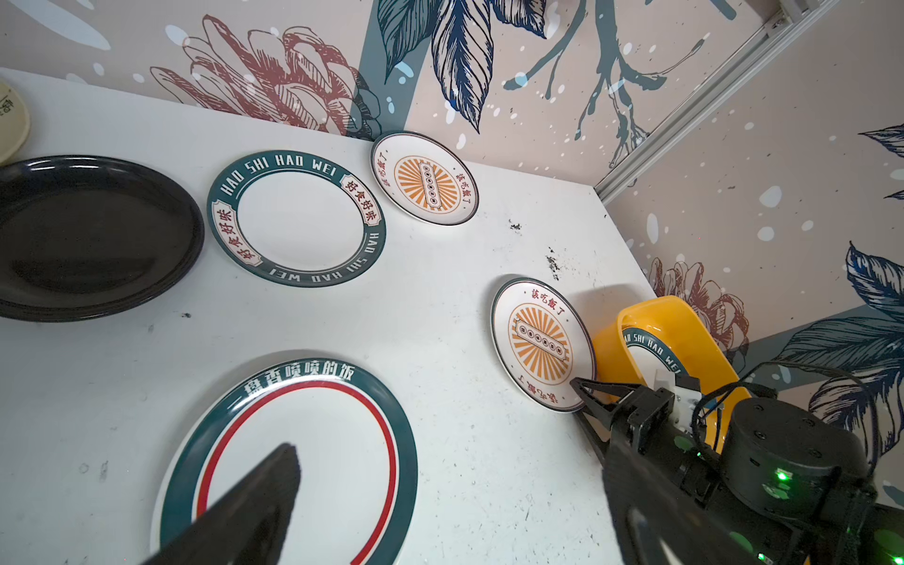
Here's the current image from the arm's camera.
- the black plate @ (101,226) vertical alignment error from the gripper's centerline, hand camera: Up by 3 mm.
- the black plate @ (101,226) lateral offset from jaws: Left by 288 mm.
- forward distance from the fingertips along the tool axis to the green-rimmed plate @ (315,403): 145 mm.
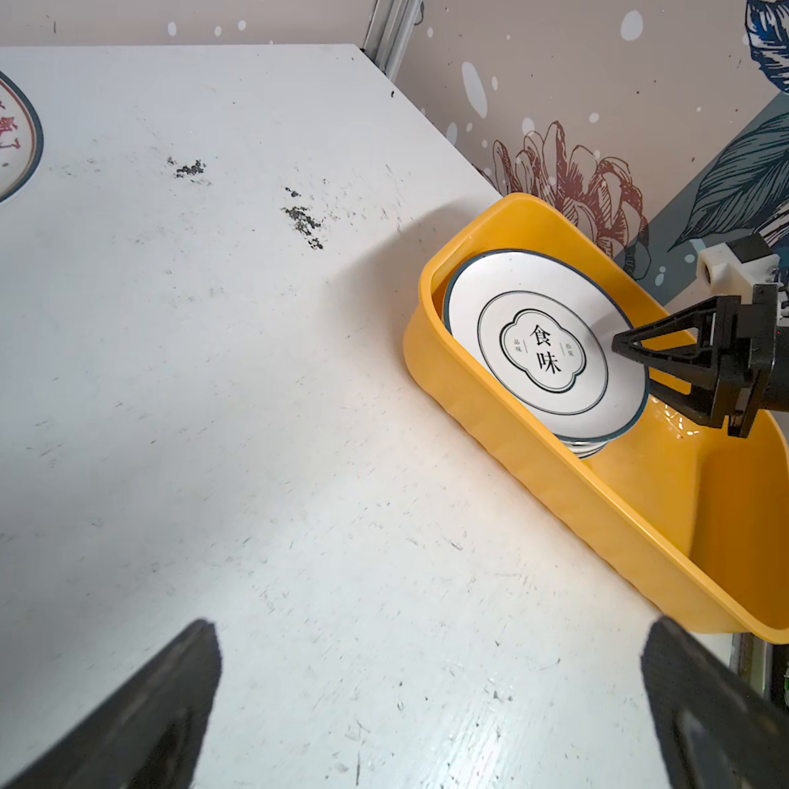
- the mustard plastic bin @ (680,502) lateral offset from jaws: Right by 242 mm.
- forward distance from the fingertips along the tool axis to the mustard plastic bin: 266 mm.
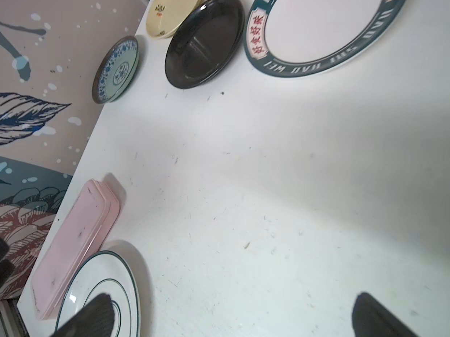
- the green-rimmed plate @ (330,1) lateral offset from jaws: Right by 114 mm.
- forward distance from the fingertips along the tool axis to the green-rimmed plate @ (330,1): 264 mm.
